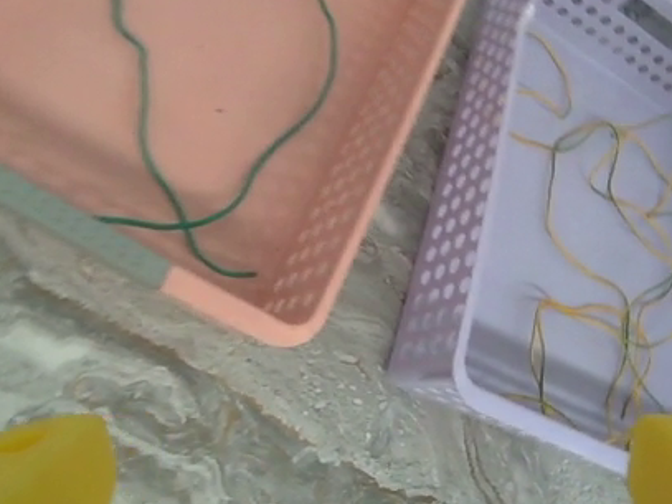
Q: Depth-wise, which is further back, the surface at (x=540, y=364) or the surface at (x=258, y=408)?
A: The surface at (x=540, y=364) sits farther back.
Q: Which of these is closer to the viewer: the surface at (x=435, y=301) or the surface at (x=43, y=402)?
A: Going with the surface at (x=43, y=402).
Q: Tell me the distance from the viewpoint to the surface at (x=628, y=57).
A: Around 50.1cm.
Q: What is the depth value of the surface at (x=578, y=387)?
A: Around 42.9cm.
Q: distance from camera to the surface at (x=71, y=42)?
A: Looks like 33.1cm.
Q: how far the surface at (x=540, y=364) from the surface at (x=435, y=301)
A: roughly 11.6cm
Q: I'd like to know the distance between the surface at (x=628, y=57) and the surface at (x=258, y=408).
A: Looks like 39.7cm.
